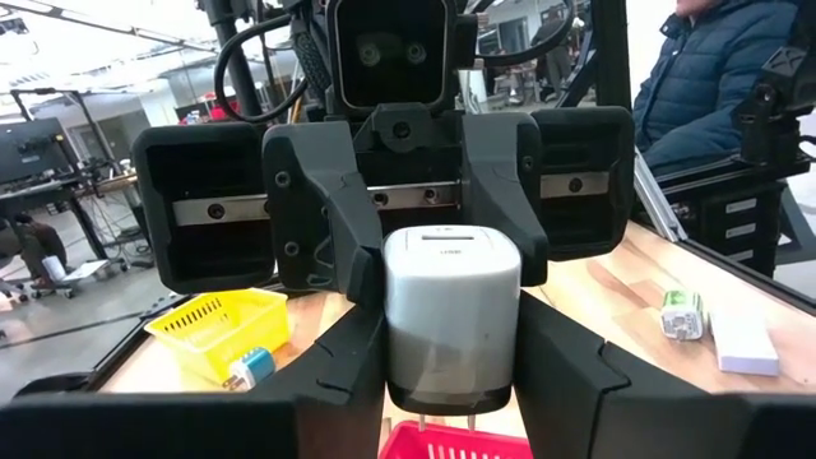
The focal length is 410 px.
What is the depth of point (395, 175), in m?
0.17
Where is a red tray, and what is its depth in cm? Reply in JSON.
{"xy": [443, 439], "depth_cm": 24.8}
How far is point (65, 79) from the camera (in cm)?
407.0
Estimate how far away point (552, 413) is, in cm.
7.5
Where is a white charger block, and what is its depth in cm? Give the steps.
Position in the image: (451, 263)
Endpoints: (386, 314), (517, 314)
Size in pixels = 517 - 386 = 131 px
True size ≈ 2.6 cm
Depth = focal length × true size / size in pixels = 410 × 2.6 / 131 = 8.1 cm
